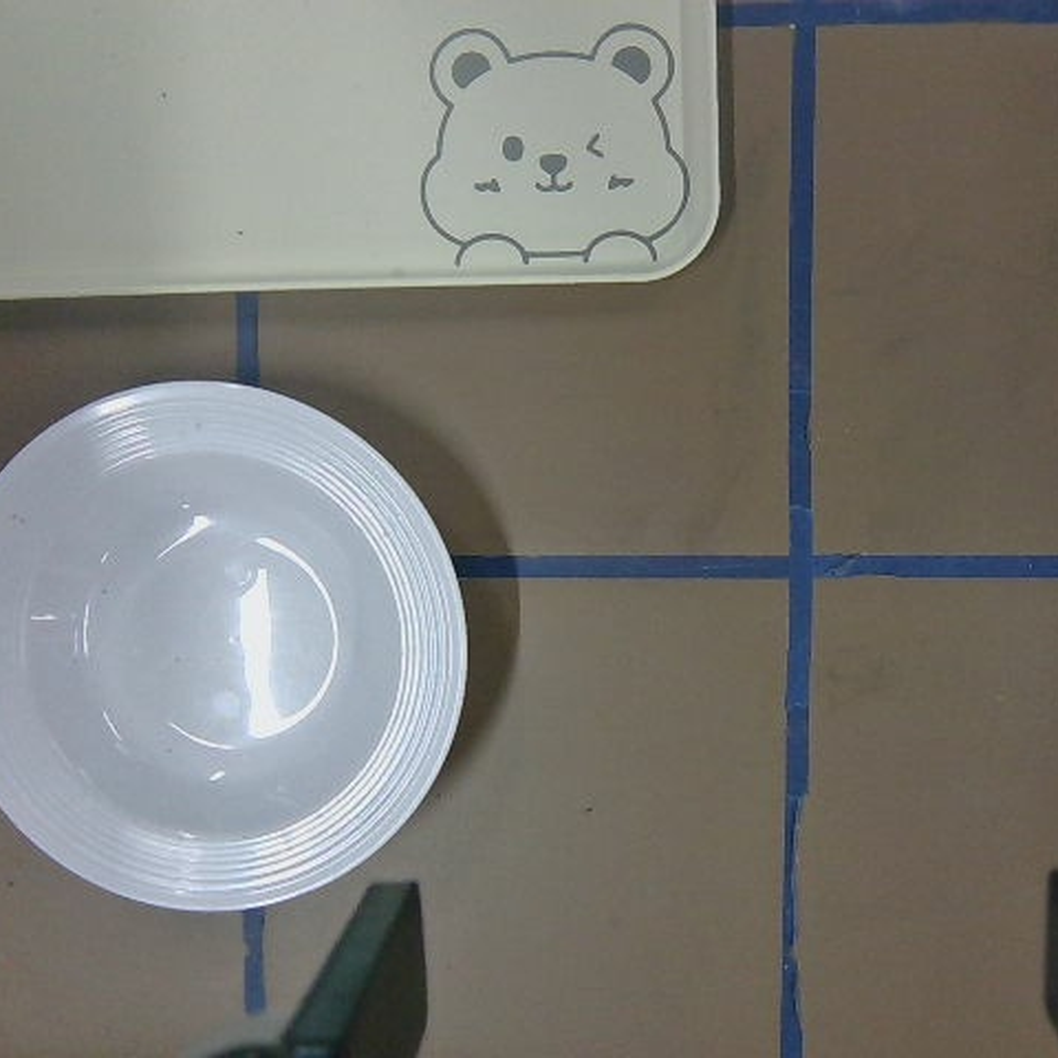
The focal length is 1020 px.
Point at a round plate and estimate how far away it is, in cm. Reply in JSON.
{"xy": [203, 638], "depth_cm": 44.8}
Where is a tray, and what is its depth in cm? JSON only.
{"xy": [210, 197], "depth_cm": 44.2}
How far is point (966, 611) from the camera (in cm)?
44.8
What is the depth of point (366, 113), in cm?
43.8
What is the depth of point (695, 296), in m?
0.443
